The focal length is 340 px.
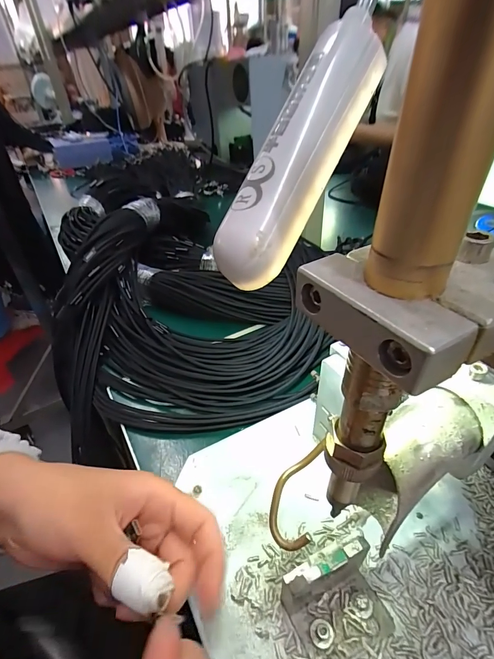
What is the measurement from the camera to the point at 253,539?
0.730 feet

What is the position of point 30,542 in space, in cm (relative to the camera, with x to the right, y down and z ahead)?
(-11.0, 10.8, 16.8)

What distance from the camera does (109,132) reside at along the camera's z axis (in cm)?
138.3

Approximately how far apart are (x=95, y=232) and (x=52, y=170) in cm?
102.8

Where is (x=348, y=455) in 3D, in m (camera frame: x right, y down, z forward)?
(0.034, 0.042, 0.114)

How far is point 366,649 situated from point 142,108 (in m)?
1.452

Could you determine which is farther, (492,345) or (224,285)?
(224,285)

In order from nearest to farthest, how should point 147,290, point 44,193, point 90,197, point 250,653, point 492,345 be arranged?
1. point 492,345
2. point 250,653
3. point 147,290
4. point 90,197
5. point 44,193

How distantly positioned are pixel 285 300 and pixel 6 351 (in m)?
1.438

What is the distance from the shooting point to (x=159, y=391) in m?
0.339

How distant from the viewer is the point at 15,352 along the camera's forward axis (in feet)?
4.603

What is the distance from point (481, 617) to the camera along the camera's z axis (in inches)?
7.41

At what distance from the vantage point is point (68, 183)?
46.39 inches

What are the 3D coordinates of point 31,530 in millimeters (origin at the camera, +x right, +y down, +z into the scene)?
(-108, 100, 165)

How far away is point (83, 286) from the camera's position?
39.7cm

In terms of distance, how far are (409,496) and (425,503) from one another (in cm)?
13.0

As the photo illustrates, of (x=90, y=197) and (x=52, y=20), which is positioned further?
(x=52, y=20)

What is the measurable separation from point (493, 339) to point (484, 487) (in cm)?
23.5

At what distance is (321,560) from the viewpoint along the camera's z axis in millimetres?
175

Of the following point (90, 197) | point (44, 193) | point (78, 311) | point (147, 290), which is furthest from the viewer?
point (44, 193)

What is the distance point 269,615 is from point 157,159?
1.123 metres

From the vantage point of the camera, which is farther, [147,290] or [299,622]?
[147,290]

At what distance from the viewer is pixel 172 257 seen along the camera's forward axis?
1.650ft
